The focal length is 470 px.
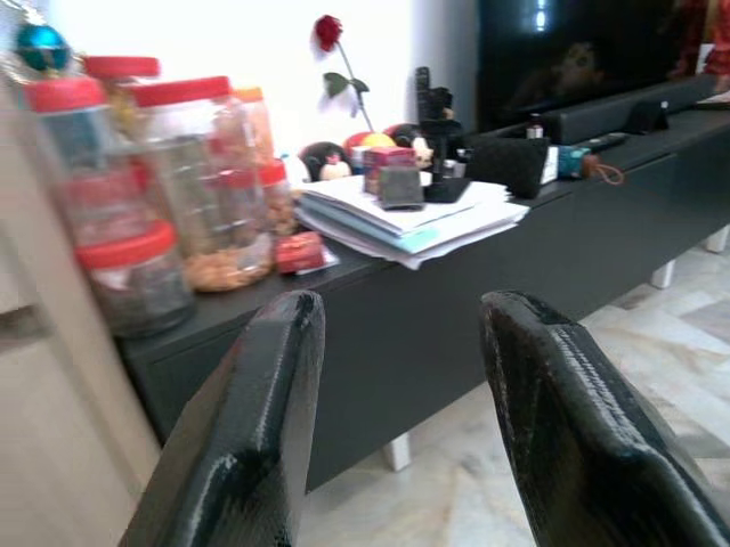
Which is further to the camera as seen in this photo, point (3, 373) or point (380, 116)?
point (380, 116)

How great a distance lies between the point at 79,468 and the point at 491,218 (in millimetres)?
561

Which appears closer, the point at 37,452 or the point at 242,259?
the point at 37,452

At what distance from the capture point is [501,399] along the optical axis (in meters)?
0.09

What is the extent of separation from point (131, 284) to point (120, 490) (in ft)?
0.74

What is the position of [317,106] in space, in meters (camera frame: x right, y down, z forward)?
(-0.107, -0.344, 0.962)

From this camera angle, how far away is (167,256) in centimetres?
52.2

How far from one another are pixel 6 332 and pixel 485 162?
0.76 meters

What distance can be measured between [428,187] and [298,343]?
2.141 ft

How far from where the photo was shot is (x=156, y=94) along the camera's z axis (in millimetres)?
521

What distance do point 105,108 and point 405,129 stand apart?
0.66m

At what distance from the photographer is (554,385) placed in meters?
0.06

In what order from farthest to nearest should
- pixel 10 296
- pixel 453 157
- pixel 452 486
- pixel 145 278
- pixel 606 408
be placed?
pixel 452 486
pixel 453 157
pixel 145 278
pixel 10 296
pixel 606 408

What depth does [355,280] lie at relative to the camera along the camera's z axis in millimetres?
626

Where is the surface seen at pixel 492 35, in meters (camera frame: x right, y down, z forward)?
(0.256, -0.488, 0.952)

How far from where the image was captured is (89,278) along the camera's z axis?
0.49 m

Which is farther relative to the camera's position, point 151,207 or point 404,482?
point 404,482

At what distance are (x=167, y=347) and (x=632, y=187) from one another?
92.0 cm

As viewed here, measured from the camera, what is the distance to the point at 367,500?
0.92 m

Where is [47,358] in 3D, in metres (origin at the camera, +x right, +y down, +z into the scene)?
(-0.203, 0.055, 0.290)

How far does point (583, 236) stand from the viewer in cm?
90.0

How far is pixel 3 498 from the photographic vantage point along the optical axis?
302mm

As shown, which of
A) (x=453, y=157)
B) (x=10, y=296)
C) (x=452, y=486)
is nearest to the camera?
(x=10, y=296)
